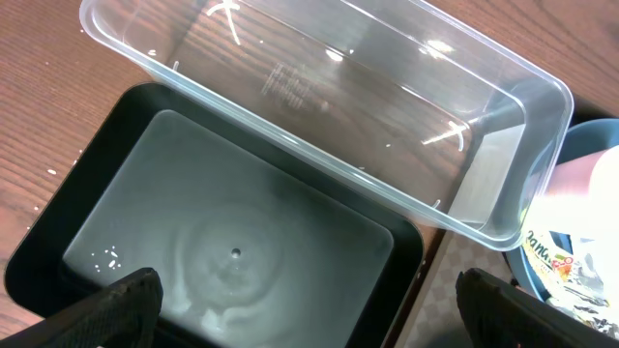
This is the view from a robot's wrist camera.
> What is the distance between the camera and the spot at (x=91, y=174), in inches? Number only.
9.5
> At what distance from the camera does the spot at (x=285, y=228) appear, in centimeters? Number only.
27.9
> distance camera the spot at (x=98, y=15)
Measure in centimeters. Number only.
18.8
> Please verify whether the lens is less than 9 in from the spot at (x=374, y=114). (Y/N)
N
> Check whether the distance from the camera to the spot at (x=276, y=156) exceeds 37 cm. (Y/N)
N
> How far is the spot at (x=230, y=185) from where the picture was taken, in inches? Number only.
10.9
